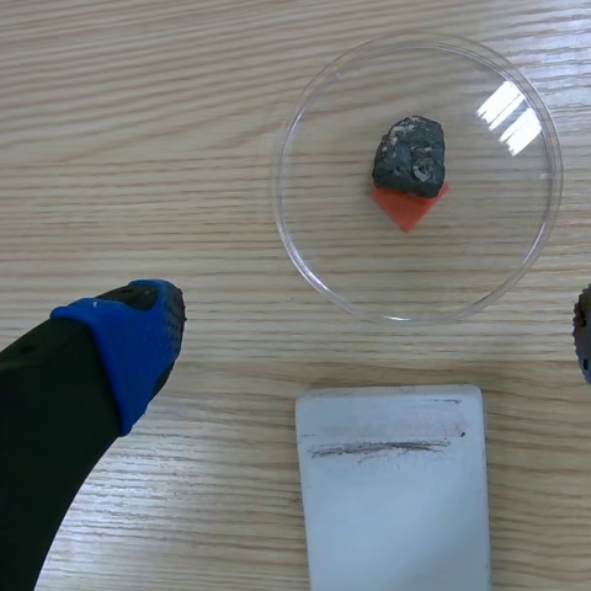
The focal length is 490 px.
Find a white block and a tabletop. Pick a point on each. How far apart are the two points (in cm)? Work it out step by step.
White block: at (392, 491), depth ≈ 15.9 cm
Tabletop: at (127, 123), depth ≈ 17.7 cm
Gap across the image ≈ 16.0 cm
Depth gap = 17.7 − 15.9 = 1.8 cm
Distance = √(gap across the image² + depth gap²) = √(16.0² + 1.8²) = 16.1 cm
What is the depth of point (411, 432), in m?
0.156
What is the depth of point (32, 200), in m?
0.185
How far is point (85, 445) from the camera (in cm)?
8.2
